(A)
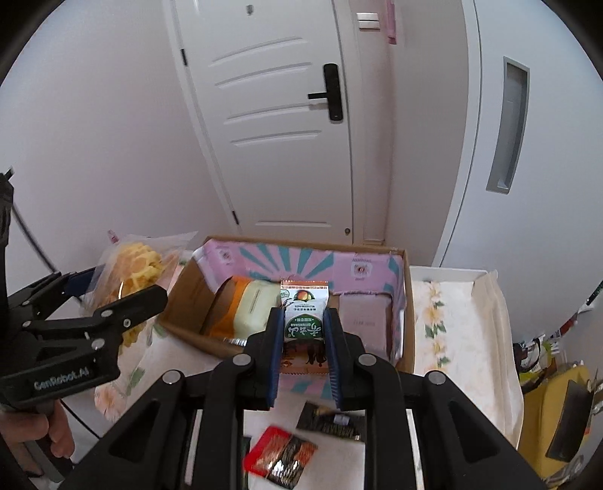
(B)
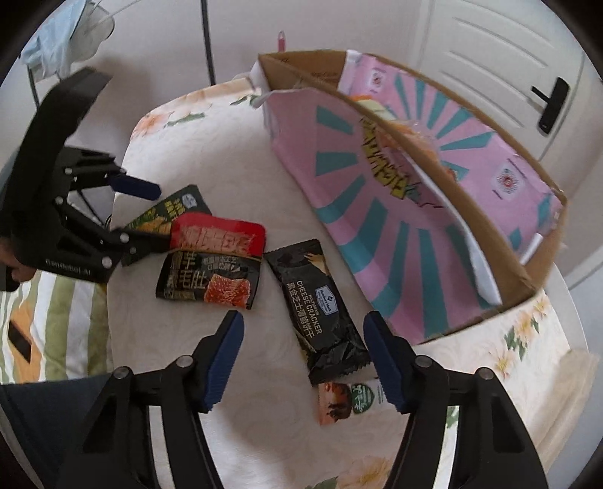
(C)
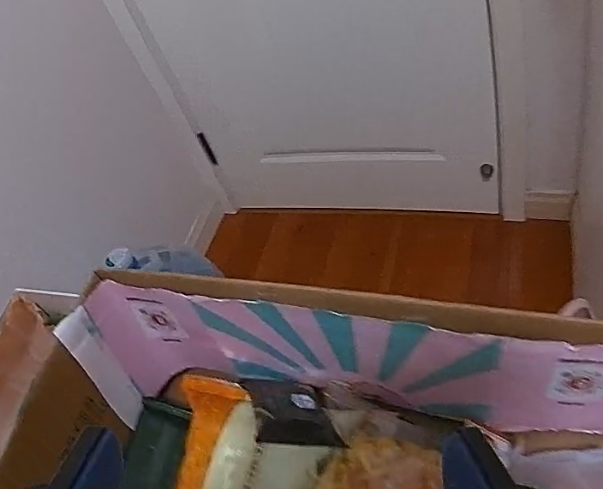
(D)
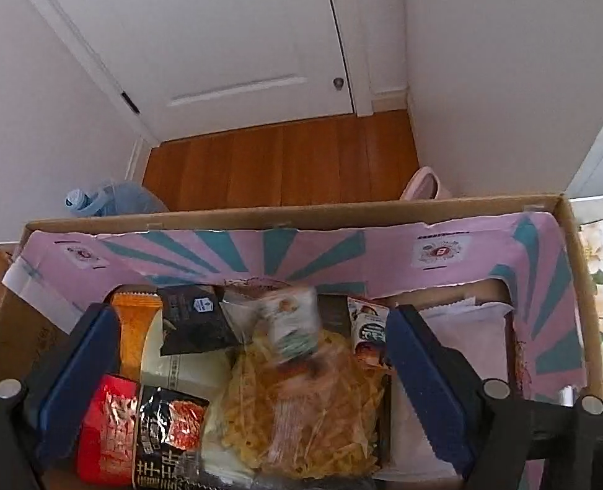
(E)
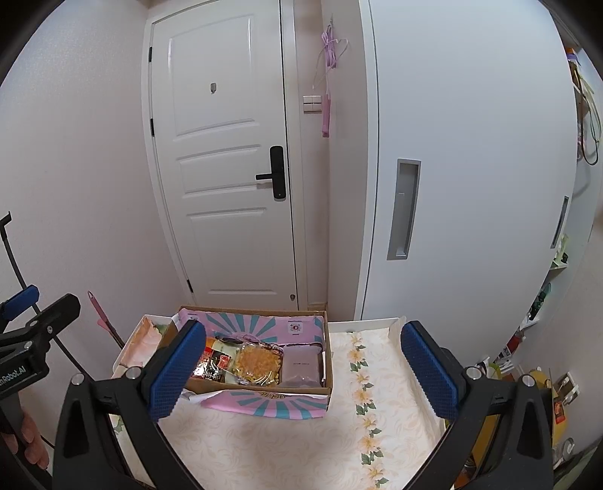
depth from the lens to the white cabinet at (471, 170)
approx. 336 millimetres

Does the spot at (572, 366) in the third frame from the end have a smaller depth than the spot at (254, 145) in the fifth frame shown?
yes

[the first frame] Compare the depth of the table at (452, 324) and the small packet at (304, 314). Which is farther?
the table

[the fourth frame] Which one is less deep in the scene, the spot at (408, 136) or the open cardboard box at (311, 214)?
the open cardboard box at (311, 214)

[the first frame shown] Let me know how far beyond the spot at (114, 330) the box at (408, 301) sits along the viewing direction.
approx. 154 millimetres

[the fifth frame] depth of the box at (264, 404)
approx. 315 millimetres

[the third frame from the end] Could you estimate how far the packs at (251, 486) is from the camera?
approx. 222 millimetres

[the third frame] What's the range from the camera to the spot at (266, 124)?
approx. 1269 millimetres

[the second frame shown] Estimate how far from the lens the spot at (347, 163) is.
approx. 128 millimetres

